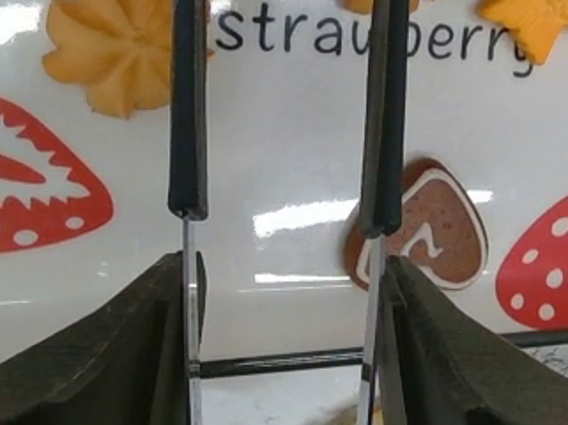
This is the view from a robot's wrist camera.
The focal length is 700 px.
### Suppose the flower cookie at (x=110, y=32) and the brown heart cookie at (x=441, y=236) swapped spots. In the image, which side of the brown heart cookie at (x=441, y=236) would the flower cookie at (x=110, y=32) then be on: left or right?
Right

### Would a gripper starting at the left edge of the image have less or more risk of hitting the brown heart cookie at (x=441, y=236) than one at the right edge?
Less

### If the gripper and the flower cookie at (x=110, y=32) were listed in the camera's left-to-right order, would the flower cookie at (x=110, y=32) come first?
Yes

